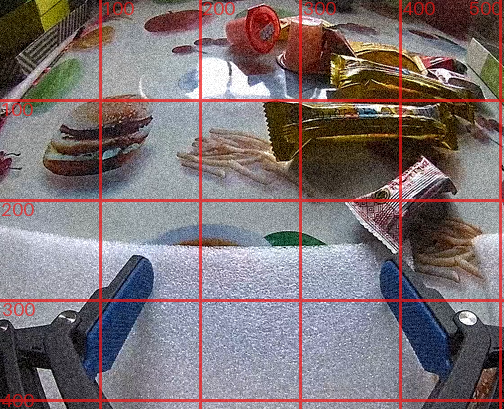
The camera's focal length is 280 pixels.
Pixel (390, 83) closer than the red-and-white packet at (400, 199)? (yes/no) no
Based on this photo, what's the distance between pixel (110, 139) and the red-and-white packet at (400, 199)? Roughly 0.185 meters in a straight line.
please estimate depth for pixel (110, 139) That's 0.172 meters.
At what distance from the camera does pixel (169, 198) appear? Approximately 0.146 meters.
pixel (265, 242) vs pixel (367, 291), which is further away Pixel (265, 242).
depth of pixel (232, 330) Close to 0.105 meters.
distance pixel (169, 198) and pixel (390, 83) Approximately 0.174 meters.
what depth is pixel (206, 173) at Roughly 0.154 meters.
